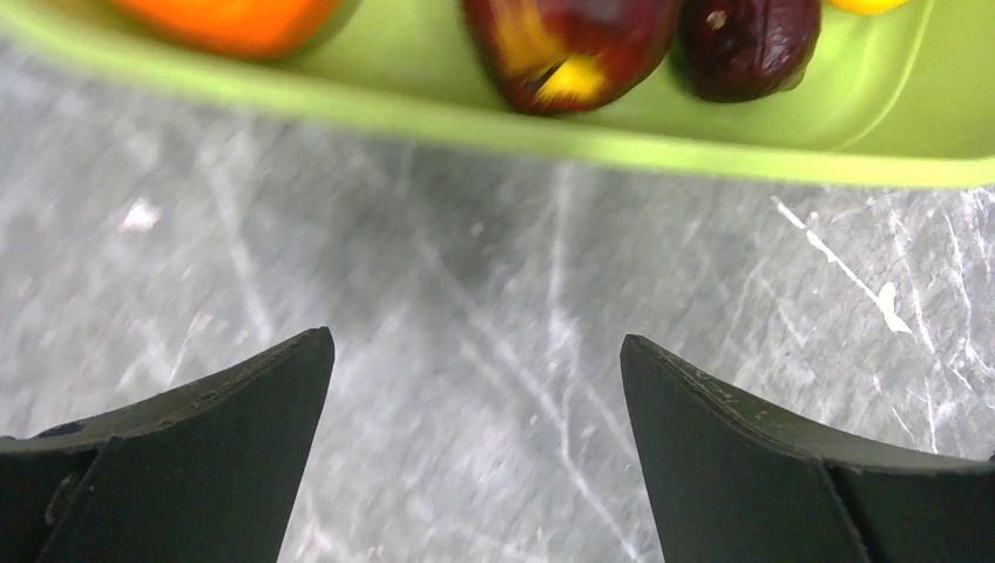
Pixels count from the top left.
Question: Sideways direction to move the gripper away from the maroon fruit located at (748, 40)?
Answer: left

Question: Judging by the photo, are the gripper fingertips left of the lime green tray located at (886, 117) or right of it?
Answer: left

